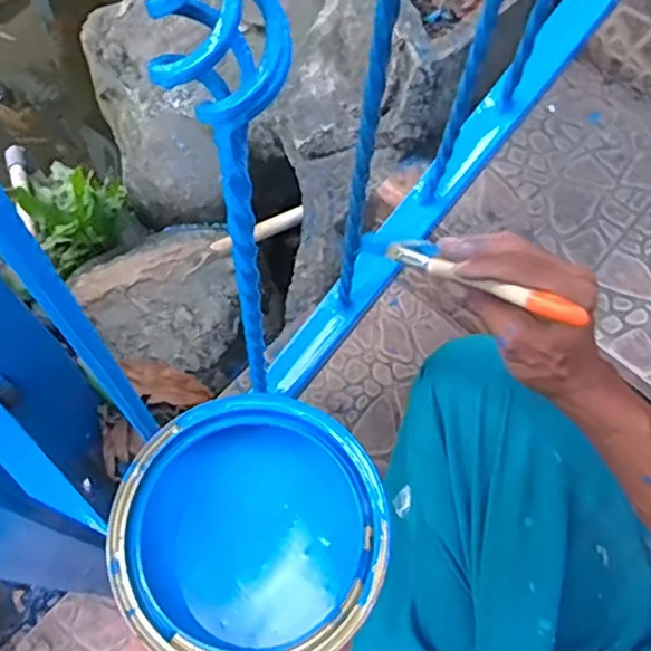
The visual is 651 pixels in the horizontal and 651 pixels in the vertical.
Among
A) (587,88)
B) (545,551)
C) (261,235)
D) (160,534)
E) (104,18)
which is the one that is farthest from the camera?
(104,18)

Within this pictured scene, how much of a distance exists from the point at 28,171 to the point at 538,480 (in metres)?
0.946

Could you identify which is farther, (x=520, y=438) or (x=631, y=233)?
(x=631, y=233)

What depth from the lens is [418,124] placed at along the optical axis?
2.315ft

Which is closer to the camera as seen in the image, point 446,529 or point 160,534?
point 160,534

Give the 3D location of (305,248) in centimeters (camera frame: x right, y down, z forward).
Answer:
(-2.6, -10.0, 85.5)

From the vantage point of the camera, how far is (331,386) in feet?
2.547

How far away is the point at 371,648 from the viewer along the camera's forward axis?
2.206 ft

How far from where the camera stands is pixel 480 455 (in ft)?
1.952

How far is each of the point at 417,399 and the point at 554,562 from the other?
0.188 m

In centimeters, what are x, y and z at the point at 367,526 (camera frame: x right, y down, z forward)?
(1.7, 8.2, 27.0)

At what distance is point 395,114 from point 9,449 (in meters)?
0.537

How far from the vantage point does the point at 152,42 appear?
1.173 meters

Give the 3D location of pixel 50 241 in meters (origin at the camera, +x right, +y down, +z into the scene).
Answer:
(-0.410, -0.125, 0.983)

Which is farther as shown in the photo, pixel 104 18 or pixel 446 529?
pixel 104 18

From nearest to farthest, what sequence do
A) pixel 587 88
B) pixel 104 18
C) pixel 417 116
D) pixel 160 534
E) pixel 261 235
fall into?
pixel 160 534 < pixel 417 116 < pixel 587 88 < pixel 261 235 < pixel 104 18

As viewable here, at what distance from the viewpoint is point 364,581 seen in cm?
26.1

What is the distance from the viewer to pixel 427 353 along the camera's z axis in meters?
0.804

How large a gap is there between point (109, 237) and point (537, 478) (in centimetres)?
75.3

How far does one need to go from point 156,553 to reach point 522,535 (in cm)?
39.1

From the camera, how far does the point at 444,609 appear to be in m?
0.620

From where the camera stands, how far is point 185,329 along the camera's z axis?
96.1cm

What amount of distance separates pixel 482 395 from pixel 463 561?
150 millimetres
